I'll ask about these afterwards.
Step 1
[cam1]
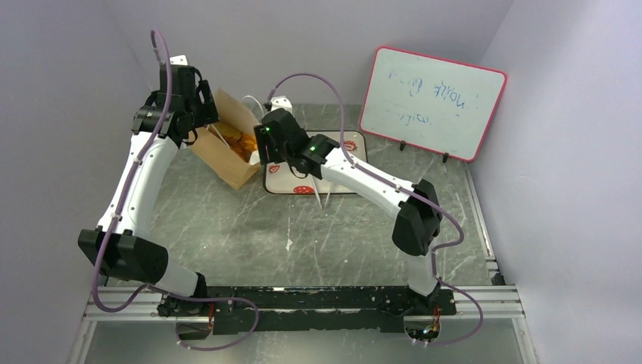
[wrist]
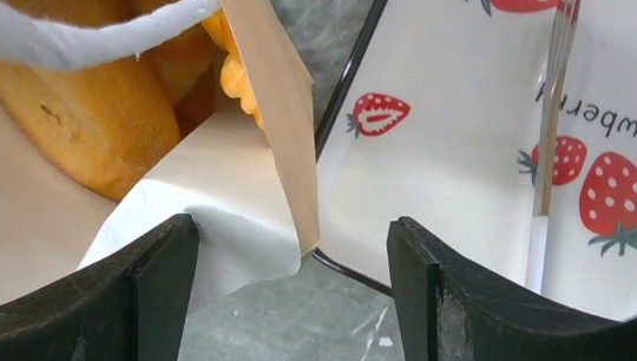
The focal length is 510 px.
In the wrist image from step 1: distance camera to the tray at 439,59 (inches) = 14
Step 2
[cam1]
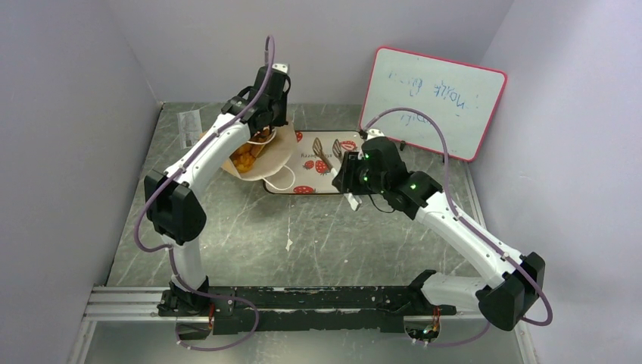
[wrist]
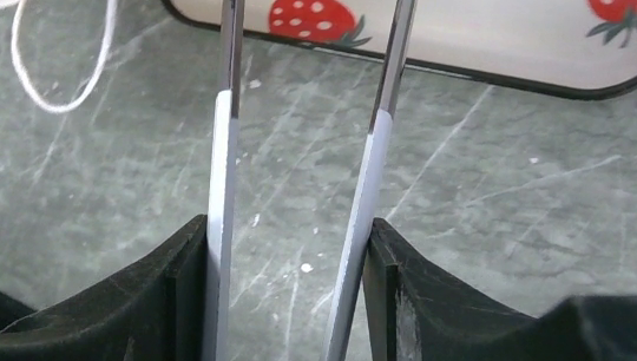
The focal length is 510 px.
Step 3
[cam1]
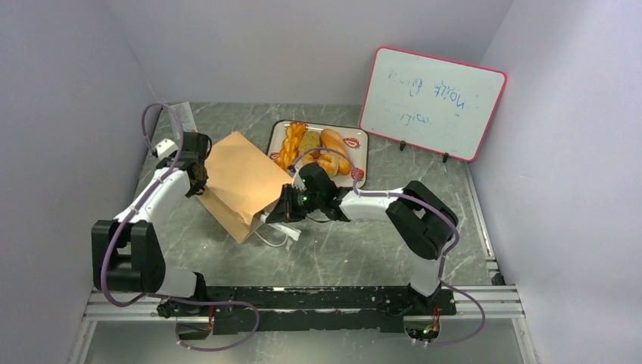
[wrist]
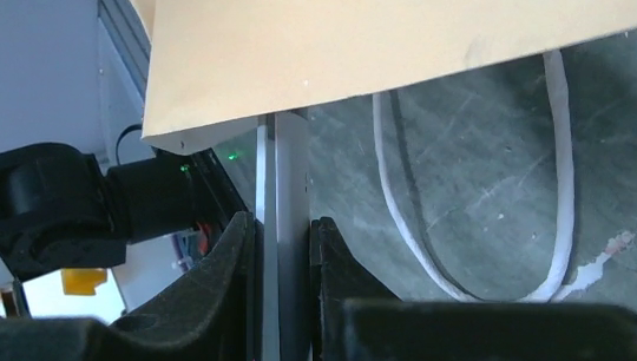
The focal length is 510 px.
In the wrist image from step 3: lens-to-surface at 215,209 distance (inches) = 15
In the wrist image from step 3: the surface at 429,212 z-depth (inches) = 8
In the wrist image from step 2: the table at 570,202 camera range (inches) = 12
